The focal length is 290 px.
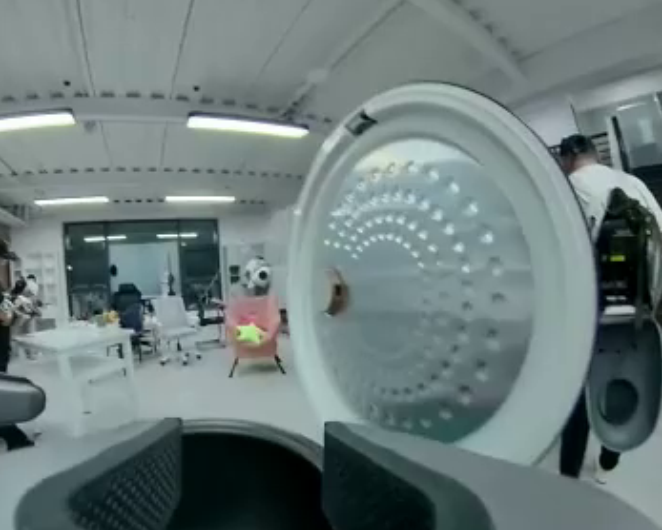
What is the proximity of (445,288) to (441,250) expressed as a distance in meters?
0.022

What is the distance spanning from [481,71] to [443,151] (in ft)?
10.798

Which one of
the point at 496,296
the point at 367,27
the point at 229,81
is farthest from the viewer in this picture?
the point at 229,81

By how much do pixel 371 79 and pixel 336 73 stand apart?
36.5 centimetres

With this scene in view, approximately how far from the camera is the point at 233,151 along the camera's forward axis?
12.278 ft

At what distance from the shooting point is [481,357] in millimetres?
140

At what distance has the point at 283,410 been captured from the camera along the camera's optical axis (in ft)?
7.033

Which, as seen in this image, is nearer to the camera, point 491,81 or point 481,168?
point 481,168

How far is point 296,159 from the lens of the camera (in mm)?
4351

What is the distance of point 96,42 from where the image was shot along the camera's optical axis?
1.322 meters

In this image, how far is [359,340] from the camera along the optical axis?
0.231 meters

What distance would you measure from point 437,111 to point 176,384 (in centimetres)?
323.6

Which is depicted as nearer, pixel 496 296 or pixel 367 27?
pixel 496 296

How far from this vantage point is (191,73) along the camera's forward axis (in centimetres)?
201.0

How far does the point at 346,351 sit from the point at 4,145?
424.0 cm

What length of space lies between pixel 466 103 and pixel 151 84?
2874mm

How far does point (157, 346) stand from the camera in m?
3.635

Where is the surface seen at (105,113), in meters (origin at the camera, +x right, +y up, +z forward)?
(-1.905, 1.423, 1.894)

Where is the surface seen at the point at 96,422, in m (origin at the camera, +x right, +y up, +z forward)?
(-1.820, -1.288, 1.604)

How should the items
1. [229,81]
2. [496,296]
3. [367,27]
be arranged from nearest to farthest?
[496,296]
[367,27]
[229,81]

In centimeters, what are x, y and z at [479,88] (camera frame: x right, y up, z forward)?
(154.1, 171.9, 261.7)

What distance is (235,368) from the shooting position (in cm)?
315.3

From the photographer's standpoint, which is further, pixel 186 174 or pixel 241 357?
pixel 186 174
